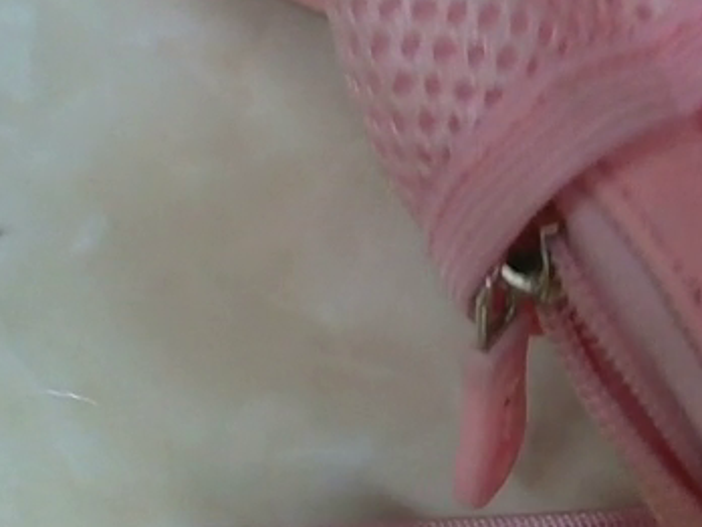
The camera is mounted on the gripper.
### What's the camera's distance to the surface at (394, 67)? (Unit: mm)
76 millimetres.

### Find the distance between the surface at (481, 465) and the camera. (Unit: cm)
11.3 centimetres.

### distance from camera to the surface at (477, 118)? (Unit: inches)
3.0 inches.

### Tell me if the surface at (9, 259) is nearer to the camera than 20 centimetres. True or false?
True.

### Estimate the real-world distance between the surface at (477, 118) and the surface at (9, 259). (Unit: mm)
91 millimetres.

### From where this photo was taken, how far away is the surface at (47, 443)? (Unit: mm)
123 millimetres.

